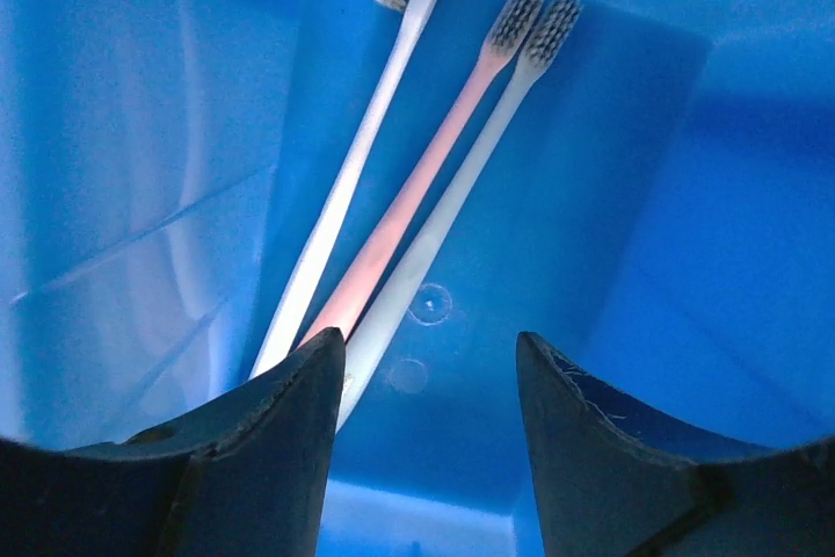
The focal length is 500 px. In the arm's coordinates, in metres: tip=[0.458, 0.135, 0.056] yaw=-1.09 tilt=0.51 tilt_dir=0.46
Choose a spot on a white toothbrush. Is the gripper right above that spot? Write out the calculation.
White toothbrush: pixel (338, 186)
Where the gripper would land: (428, 295)
Offset right in the image ≈ -0.029 m
Offset up in the image ≈ 0.041 m
Image right, in the arm's axes = (cos(yaw), sin(yaw)) = (cos(-1.09), sin(-1.09)) = (0.462, -0.887)
Image up, in the arm's axes = (-sin(yaw), cos(yaw)) = (0.887, 0.462)
Move = offset right × image right + offset up × image up = -0.029 × (0.462, -0.887) + 0.041 × (0.887, 0.462) = (0.023, 0.045) m
Goal = tip + move = (0.458, 0.135) + (0.023, 0.045) = (0.481, 0.180) m
Length of the move = √(0.023² + 0.045²) = 0.051 m
Lined up (within 0.02 m)? 0.051 ≥ 0.02, so no
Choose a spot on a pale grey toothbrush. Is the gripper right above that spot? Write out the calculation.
Pale grey toothbrush: pixel (459, 186)
Where the gripper would land: (428, 295)
Offset right in the image ≈ 0.010 m
Offset up in the image ≈ 0.041 m
Image right, in the arm's axes = (cos(yaw), sin(yaw)) = (cos(-1.09), sin(-1.09)) = (0.462, -0.887)
Image up, in the arm's axes = (-sin(yaw), cos(yaw)) = (0.887, 0.462)
Move = offset right × image right + offset up × image up = 0.010 × (0.462, -0.887) + 0.041 × (0.887, 0.462) = (0.041, 0.010) m
Goal = tip + move = (0.458, 0.135) + (0.041, 0.010) = (0.499, 0.145) m
Length of the move = √(0.041² + 0.010²) = 0.042 m
Lined up (within 0.02 m)? 0.042 ≥ 0.02, so no
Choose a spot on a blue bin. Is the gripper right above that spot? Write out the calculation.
Blue bin: pixel (750, 231)
Where the gripper would land: (428, 295)
Offset right in the image ≈ 0.086 m
Offset up in the image ≈ 0.035 m
Image right, in the arm's axes = (cos(yaw), sin(yaw)) = (cos(-1.09), sin(-1.09)) = (0.462, -0.887)
Image up, in the arm's axes = (-sin(yaw), cos(yaw)) = (0.887, 0.462)
Move = offset right × image right + offset up × image up = 0.086 × (0.462, -0.887) + 0.035 × (0.887, 0.462) = (0.071, -0.060) m
Goal = tip + move = (0.458, 0.135) + (0.071, -0.060) = (0.529, 0.075) m
Length of the move = √(0.071² + (-0.060)²) = 0.093 m
Lined up (within 0.02 m)? 0.093 ≥ 0.02, so no
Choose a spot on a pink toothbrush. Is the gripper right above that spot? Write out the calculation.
Pink toothbrush: pixel (390, 221)
Where the gripper would land: (428, 295)
Offset right in the image ≈ -0.013 m
Offset up in the image ≈ 0.029 m
Image right, in the arm's axes = (cos(yaw), sin(yaw)) = (cos(-1.09), sin(-1.09)) = (0.462, -0.887)
Image up, in the arm's axes = (-sin(yaw), cos(yaw)) = (0.887, 0.462)
Move = offset right × image right + offset up × image up = -0.013 × (0.462, -0.887) + 0.029 × (0.887, 0.462) = (0.020, 0.025) m
Goal = tip + move = (0.458, 0.135) + (0.020, 0.025) = (0.478, 0.160) m
Length of the move = √(0.020² + 0.025²) = 0.032 m
Lined up (within 0.02 m)? 0.032 ≥ 0.02, so no
